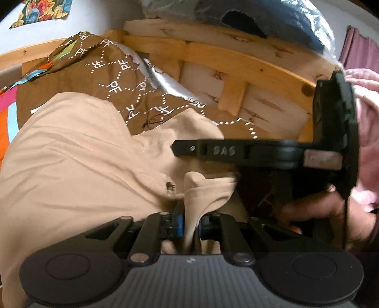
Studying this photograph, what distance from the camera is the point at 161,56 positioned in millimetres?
421

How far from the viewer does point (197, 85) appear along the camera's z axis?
418 millimetres

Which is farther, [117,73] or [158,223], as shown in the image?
[117,73]

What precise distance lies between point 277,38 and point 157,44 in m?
0.32

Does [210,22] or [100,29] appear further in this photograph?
[100,29]

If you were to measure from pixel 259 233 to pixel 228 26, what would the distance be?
38.5cm

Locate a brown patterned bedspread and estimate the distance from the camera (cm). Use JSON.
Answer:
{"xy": [132, 94], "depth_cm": 33.5}

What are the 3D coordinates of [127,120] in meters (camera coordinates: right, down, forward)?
(-0.118, -0.079, 0.299)

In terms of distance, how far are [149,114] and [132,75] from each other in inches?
5.56

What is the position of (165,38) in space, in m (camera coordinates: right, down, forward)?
(-0.077, -0.348, 0.396)

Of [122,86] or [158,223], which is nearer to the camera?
[158,223]

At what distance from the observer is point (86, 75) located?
1.066 ft

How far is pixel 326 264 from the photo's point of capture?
1.72 inches

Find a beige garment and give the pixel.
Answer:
(70,151)

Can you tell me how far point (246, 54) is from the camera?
0.999 ft

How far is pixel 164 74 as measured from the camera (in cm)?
40.4

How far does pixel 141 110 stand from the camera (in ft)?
1.05

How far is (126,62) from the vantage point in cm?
36.3

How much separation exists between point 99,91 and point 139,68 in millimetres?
153
